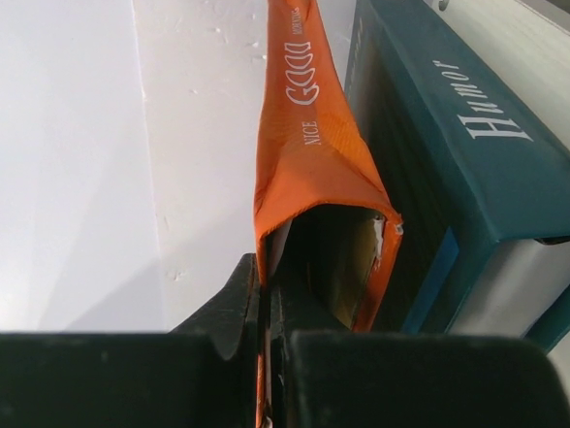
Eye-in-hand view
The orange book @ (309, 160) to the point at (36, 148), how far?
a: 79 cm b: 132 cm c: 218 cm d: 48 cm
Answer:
d
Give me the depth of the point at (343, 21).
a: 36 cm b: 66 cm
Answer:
a
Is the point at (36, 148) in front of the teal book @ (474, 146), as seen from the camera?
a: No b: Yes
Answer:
a
